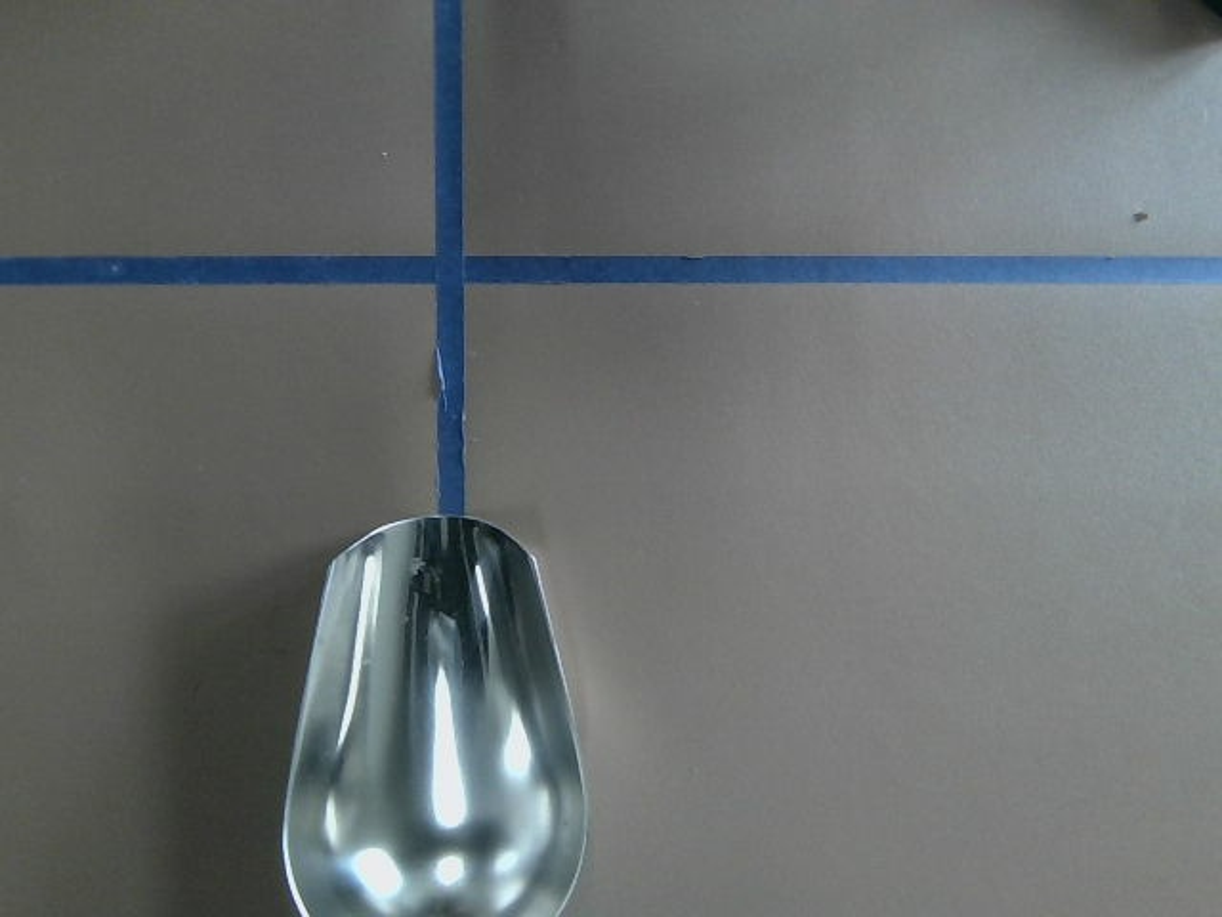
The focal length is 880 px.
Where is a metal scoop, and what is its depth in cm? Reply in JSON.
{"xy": [434, 803], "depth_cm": 29.9}
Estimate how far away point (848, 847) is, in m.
0.333
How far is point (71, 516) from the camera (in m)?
0.316
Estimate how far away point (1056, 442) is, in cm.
33.4
